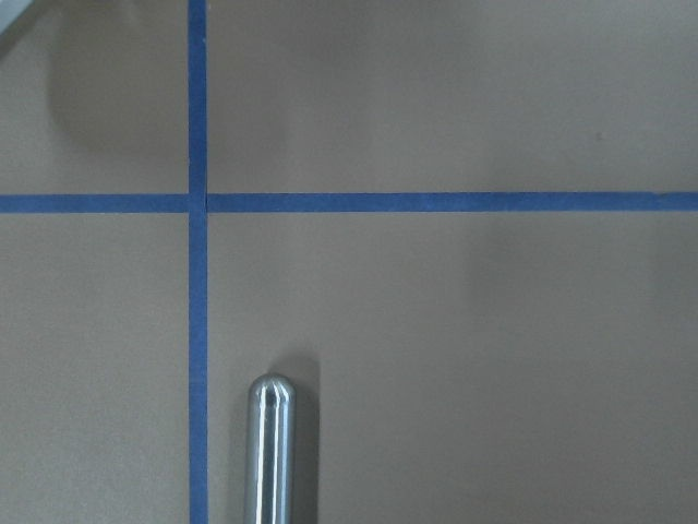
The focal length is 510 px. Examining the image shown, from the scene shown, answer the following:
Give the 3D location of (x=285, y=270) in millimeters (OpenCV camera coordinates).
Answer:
(-33, 3, 264)

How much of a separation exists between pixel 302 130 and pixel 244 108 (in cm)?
3.2

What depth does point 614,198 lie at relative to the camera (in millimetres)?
256

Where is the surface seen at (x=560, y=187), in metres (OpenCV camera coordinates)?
(0.107, -0.039, 0.257)

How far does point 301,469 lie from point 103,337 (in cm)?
12.6

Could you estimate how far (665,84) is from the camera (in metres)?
0.254

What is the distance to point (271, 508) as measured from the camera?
25.4 centimetres

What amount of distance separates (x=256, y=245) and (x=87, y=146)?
0.103 m

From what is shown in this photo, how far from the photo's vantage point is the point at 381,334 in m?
0.262

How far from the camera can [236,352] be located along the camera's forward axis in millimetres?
266

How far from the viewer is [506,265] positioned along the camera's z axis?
0.850 feet

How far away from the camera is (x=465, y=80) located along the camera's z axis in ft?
0.847

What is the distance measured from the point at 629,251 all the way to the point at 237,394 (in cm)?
21.4

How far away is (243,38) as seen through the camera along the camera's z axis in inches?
10.33

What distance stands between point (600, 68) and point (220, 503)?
0.297m

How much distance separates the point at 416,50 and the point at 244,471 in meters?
0.235

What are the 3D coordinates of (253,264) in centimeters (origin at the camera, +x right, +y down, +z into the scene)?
(-5.0, 0.0, 26.4)

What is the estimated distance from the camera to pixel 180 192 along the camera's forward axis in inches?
10.45
